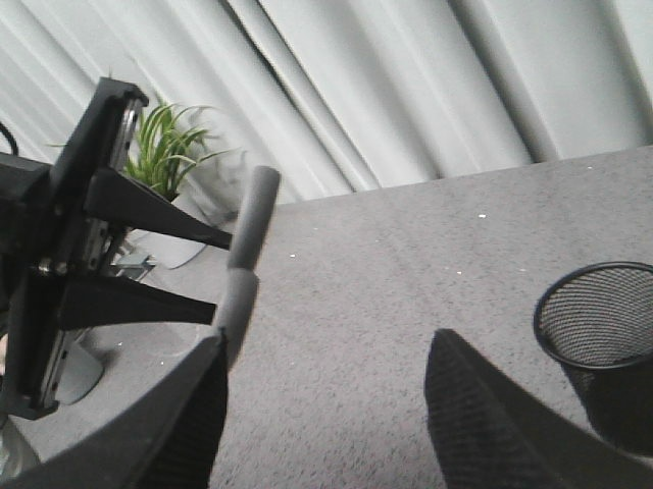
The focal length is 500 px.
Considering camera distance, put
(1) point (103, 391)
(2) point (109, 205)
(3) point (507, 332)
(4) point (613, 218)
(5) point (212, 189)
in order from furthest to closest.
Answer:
(5) point (212, 189) > (1) point (103, 391) > (4) point (613, 218) > (3) point (507, 332) > (2) point (109, 205)

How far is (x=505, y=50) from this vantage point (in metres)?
0.596

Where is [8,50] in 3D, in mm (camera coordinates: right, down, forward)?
(-768, -439, 1201)

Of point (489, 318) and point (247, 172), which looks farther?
point (247, 172)

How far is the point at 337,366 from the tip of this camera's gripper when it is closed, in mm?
466

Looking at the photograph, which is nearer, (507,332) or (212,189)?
(507,332)

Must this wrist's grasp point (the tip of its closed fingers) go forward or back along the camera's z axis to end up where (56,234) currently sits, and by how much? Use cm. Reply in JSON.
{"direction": "forward", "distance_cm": 11.2}

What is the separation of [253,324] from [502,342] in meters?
0.405

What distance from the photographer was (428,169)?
79.8cm

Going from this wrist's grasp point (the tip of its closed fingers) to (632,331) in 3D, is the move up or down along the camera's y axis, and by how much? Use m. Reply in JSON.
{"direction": "down", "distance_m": 0.037}

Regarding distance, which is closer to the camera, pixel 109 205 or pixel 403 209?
pixel 109 205

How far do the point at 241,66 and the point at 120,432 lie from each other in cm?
84.2

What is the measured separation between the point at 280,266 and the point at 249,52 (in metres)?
0.363

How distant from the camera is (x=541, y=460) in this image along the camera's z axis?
0.213 ft

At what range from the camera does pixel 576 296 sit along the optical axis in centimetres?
35.0

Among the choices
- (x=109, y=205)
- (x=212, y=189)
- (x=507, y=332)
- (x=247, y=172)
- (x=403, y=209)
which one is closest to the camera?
(x=109, y=205)

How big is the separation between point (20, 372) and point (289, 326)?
1.559 ft

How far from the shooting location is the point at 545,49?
0.558 meters

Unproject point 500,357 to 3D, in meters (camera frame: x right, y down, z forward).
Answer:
(0.153, 0.111, 0.453)

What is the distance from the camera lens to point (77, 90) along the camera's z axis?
1.184m

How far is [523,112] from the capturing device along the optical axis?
0.651 meters

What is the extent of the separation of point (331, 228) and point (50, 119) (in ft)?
3.057

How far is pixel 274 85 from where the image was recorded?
852 mm

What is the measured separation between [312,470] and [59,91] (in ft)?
3.731

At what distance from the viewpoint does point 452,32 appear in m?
0.612

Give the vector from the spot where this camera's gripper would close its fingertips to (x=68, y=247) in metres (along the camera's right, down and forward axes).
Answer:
(-0.121, -0.026, 0.114)

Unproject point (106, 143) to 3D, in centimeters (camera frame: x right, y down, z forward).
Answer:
(-10.6, -4.3, 23.8)
